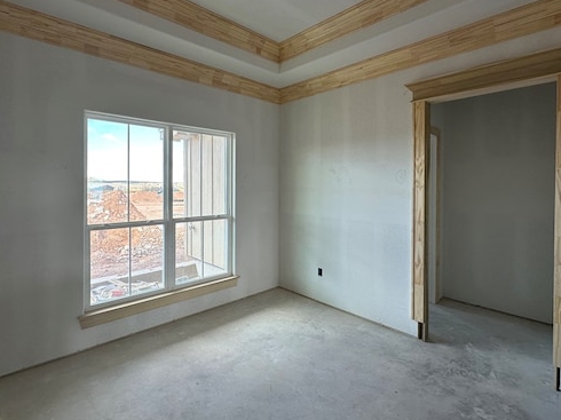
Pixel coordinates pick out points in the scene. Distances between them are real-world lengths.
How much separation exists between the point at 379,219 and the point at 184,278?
2.30 meters

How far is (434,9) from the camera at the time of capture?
2.21 metres

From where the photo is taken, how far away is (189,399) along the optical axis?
6.99ft

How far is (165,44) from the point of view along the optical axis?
268 cm

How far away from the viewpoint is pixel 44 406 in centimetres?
201

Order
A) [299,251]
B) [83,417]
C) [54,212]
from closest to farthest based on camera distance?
1. [83,417]
2. [54,212]
3. [299,251]

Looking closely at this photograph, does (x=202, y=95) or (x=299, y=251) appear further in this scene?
(x=299, y=251)

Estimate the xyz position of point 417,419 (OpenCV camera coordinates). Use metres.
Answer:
(0.86, 1.32, 2.02)

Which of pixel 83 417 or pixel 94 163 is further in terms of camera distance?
pixel 94 163

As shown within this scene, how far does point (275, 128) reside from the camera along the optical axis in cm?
419

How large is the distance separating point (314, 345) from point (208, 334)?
1.04 m

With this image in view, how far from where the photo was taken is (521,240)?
355cm

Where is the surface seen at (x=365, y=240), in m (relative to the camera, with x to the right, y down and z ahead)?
(0.95, 0.33, 3.40)

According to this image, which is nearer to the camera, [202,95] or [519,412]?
[519,412]

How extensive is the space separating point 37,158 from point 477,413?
3.70 m

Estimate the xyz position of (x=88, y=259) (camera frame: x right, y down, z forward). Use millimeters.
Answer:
(-1772, 442, 2699)

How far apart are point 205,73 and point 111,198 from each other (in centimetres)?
171

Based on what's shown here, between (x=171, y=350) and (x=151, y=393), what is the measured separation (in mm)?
559

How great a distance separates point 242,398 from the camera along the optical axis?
215 cm

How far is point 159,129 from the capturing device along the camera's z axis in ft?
10.1

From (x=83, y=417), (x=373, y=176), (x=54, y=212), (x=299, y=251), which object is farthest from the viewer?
(x=299, y=251)

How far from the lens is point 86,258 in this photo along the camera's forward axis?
8.78 ft

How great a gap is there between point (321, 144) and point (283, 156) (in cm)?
69
